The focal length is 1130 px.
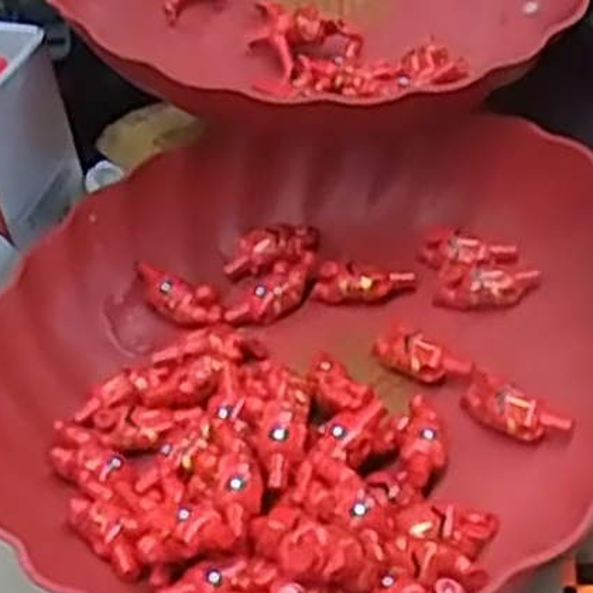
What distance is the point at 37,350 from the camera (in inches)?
17.37

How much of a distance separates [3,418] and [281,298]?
11.5 cm

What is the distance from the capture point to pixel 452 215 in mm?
463

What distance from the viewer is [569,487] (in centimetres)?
37.2

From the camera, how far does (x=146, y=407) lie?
0.424m

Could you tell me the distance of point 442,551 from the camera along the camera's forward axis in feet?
1.143

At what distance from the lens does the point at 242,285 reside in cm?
48.1

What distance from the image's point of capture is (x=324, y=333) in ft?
1.481

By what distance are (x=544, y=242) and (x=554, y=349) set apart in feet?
0.157

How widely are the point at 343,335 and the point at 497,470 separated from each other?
92mm

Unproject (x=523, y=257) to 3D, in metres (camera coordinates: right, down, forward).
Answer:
(0.091, -0.016, 0.446)

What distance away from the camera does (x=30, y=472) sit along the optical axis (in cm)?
40.5

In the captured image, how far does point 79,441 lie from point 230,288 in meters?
0.100

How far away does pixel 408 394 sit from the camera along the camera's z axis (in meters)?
0.421

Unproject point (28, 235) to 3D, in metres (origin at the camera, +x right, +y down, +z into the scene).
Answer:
(-0.112, -0.026, 0.488)

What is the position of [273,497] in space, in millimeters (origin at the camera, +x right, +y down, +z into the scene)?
(-7, 66, 375)

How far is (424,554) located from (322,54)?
0.719 feet

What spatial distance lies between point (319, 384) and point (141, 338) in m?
0.092
